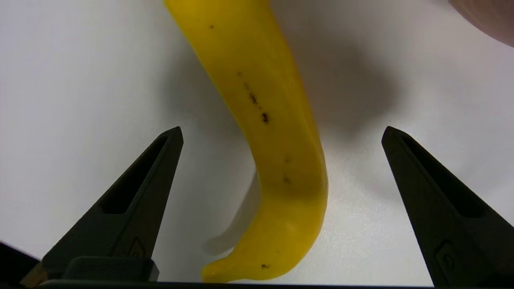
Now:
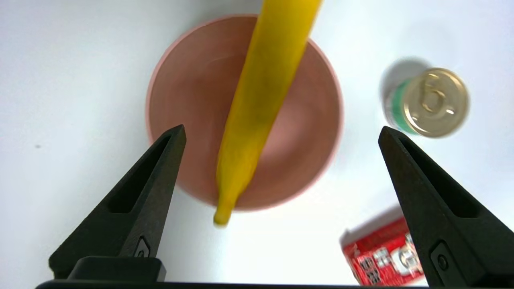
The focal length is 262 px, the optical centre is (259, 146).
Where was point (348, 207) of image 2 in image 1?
out of view
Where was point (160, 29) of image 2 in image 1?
out of view
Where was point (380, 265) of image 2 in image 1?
out of view
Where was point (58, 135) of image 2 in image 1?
out of view
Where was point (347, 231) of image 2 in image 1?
out of view
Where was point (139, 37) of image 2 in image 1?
out of view
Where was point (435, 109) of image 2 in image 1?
out of view
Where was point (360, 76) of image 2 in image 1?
out of view
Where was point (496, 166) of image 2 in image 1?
out of view
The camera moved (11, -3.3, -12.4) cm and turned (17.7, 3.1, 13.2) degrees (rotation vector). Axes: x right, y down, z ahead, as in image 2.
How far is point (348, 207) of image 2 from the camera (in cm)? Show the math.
Same point in image 1: out of view, so can't triangulate
Estimated depth ≈ 28.3 cm
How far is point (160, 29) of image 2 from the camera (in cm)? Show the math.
Same point in image 1: out of view, so can't triangulate
Estimated depth ≈ 26.0 cm
